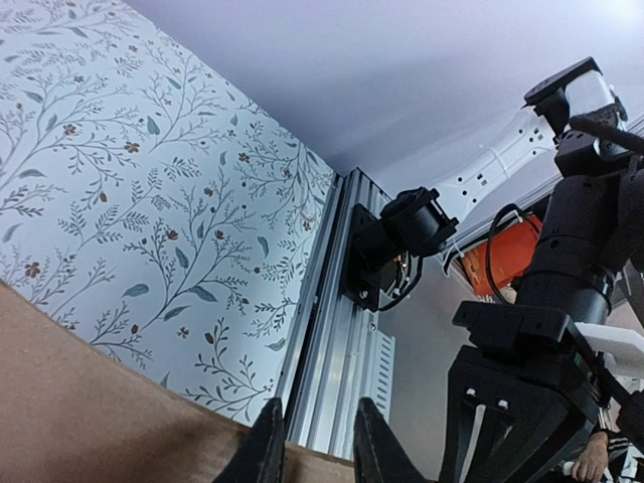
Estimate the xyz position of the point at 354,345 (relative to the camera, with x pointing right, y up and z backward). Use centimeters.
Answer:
(4.5, -13.7, -41.5)

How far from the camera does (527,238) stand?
70.8 centimetres

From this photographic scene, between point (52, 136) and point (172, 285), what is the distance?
7.94 inches

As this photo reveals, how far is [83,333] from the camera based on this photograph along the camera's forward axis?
216 millimetres

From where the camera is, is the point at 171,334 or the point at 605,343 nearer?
the point at 605,343

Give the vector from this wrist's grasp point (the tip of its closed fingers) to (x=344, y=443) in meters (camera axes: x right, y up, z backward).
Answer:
(0.027, -0.169, -0.231)

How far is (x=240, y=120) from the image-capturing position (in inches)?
19.65

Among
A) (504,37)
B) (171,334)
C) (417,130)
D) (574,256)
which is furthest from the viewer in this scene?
(417,130)

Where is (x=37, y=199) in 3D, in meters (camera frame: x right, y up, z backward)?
(-0.249, 0.033, -0.233)

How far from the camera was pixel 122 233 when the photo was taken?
28.2 cm

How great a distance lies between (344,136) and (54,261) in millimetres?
542

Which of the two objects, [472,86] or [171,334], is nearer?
[171,334]

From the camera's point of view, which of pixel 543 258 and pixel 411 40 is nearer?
pixel 543 258

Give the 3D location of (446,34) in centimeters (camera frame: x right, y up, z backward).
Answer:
(21.5, 34.0, -48.4)

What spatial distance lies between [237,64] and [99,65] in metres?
0.270

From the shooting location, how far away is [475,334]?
0.482 ft

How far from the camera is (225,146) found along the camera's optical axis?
17.50 inches

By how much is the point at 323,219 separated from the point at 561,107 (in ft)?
1.202

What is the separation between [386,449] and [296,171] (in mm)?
488

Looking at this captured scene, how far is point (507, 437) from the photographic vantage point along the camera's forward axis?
0.116 metres

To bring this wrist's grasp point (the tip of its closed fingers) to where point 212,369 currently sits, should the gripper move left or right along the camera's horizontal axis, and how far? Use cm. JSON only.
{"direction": "left", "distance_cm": 9.4}

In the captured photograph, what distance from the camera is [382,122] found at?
616 mm

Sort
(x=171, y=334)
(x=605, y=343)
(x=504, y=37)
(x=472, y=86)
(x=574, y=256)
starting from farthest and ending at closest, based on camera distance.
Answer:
(x=472, y=86), (x=504, y=37), (x=171, y=334), (x=574, y=256), (x=605, y=343)

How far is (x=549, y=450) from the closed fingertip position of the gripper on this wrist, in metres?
0.123

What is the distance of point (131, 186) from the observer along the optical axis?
31.3 centimetres

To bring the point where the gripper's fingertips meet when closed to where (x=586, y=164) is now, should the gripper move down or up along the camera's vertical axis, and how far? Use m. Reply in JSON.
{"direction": "up", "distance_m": 0.096}

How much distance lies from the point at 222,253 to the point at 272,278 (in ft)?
0.211
